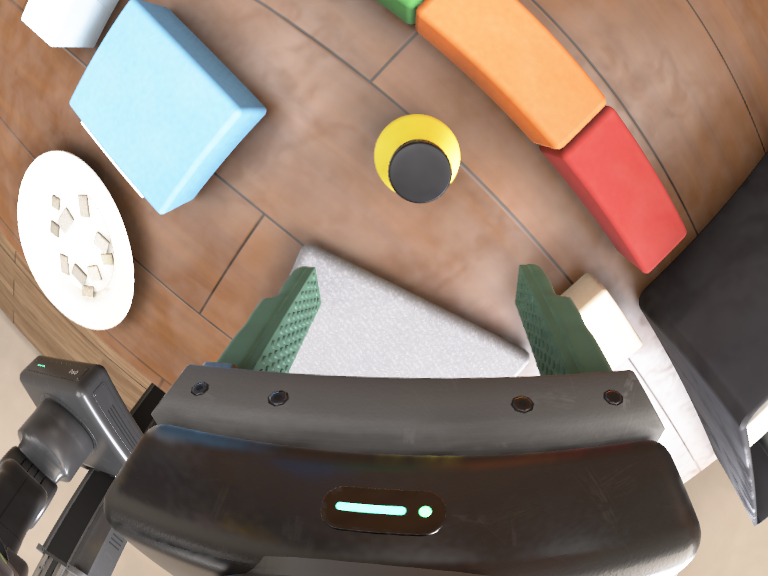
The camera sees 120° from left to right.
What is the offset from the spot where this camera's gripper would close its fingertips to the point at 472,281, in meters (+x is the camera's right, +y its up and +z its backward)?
(0.063, 0.004, -0.151)

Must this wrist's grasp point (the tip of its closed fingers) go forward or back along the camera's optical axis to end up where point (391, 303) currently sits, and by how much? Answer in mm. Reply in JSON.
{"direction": "forward", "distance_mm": 146}

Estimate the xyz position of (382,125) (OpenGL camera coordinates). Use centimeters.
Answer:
(-0.1, 12.4, -26.0)

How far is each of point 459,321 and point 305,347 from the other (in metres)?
0.145

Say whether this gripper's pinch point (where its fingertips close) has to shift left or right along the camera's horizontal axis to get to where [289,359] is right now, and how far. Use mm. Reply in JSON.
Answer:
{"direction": "left", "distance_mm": 49}

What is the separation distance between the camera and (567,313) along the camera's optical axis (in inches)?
4.51

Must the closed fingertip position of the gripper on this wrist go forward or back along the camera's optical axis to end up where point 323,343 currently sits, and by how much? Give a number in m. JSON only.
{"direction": "forward", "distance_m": 0.170}

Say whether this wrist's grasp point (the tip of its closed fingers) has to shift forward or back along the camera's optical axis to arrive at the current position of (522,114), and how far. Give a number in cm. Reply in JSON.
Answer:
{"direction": "forward", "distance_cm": 4.1}

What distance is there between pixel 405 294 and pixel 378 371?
86mm

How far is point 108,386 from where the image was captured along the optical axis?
0.528 meters

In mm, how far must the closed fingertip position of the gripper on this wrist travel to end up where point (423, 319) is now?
155

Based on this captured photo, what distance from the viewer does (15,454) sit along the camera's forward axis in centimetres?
35.2

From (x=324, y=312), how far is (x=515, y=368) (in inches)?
7.44

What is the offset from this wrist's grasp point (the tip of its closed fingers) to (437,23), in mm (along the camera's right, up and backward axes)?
(17, 157, -15)

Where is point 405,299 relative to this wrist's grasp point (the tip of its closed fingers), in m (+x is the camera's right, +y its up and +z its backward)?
(0.004, -0.011, -0.145)

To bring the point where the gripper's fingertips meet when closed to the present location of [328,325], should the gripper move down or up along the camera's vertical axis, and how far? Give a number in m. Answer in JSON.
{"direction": "down", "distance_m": 0.035}

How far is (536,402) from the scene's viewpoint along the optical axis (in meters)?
0.067

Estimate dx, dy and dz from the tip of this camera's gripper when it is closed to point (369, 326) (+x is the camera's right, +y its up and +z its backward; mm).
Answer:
(-27, -36, -158)

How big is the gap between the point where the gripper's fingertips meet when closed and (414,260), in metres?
0.148

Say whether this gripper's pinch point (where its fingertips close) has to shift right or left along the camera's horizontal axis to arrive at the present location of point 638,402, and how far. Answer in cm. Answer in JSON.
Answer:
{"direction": "right", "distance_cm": 3.9}
